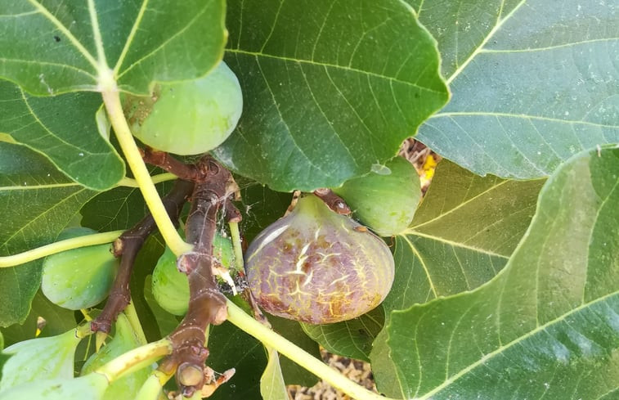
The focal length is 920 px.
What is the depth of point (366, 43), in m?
0.287
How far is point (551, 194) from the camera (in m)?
0.284
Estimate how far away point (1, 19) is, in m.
0.279
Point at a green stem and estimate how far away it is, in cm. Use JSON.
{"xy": [139, 168], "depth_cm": 30.0}
